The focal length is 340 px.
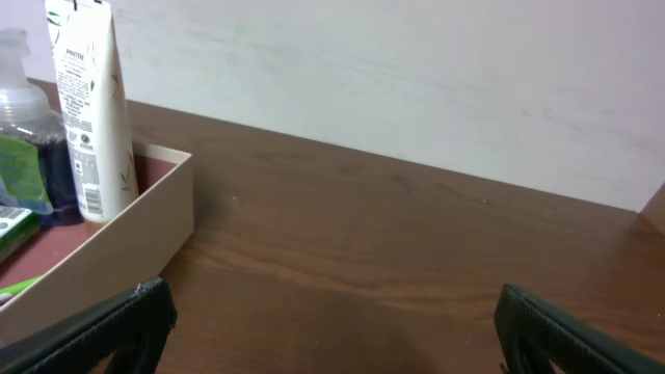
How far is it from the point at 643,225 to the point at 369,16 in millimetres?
591

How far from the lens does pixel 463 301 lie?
1.129ft

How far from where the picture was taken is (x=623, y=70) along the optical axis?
0.507 m

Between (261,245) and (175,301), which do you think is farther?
(261,245)

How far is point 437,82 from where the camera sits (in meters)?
0.546

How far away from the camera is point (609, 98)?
1.730 ft

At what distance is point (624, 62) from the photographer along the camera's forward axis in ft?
1.647

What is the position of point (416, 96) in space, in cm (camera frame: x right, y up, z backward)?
(14.4, 14.9, -56.0)

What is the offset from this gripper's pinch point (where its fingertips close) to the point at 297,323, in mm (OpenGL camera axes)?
(-27, -83, -191)

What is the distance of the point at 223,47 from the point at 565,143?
0.601 m

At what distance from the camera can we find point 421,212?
1.575 feet

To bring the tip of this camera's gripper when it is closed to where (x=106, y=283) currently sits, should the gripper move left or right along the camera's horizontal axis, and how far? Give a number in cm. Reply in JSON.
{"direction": "left", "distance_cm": 15.1}

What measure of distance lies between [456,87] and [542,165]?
0.713ft

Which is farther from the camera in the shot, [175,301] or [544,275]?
[544,275]

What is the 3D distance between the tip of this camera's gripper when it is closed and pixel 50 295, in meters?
0.177

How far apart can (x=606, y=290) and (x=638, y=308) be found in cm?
3.2

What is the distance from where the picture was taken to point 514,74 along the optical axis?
0.527 metres

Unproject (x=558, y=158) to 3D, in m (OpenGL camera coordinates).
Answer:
(0.401, 0.047, -0.585)

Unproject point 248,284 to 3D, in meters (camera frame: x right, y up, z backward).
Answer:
(-0.074, -0.091, -0.311)

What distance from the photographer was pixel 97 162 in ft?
0.895

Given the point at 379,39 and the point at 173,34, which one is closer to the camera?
the point at 379,39

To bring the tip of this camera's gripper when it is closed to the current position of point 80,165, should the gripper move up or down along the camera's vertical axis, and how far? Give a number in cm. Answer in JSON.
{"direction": "up", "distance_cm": 5.1}

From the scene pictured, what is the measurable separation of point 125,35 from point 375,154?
0.480m

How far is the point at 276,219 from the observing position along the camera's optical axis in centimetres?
40.2

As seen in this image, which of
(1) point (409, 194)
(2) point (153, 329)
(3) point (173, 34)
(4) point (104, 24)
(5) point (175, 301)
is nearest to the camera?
(2) point (153, 329)

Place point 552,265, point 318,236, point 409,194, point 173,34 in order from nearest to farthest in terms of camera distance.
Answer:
point 318,236, point 552,265, point 409,194, point 173,34

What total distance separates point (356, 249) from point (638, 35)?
0.517 metres
